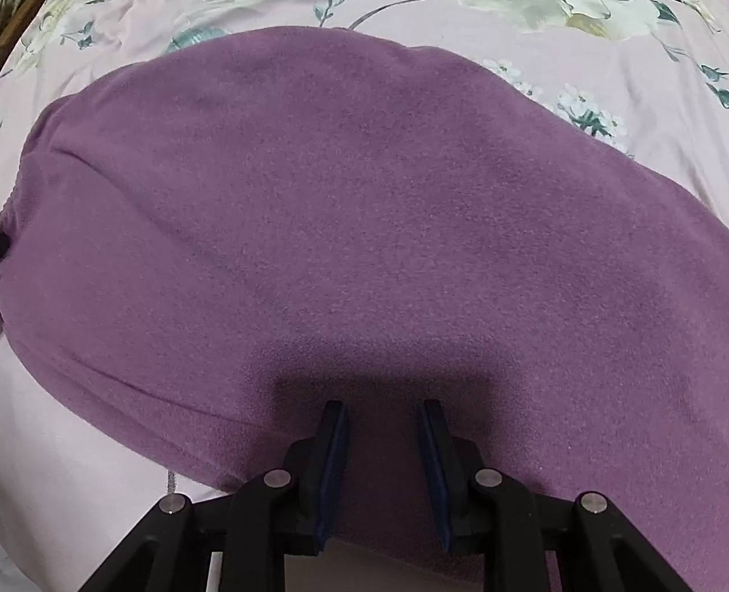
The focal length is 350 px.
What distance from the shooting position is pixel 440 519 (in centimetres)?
7.2

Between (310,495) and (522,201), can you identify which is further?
(522,201)

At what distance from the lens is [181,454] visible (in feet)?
0.372

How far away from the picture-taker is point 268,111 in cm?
14.5

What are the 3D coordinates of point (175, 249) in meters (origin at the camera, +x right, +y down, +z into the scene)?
(-0.080, -0.021, 0.135)

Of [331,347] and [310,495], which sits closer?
[310,495]

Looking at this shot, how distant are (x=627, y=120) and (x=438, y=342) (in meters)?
0.165

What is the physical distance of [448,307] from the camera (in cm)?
11.8

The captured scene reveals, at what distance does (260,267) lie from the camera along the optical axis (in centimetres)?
12.8

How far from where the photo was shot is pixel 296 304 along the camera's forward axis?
12.4cm

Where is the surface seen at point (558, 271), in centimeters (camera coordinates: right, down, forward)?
(7.1, -1.0, 11.7)

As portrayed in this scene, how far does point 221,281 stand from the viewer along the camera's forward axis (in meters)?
0.129

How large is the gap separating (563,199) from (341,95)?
0.104m

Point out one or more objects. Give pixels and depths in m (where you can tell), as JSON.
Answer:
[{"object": "garment", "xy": [364, 238], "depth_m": 0.127}, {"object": "bed", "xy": [683, 133]}]

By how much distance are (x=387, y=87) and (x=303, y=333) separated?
0.113m

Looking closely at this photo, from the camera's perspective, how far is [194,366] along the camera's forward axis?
4.80 inches

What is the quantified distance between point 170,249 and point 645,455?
0.215 meters

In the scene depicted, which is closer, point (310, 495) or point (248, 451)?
point (310, 495)
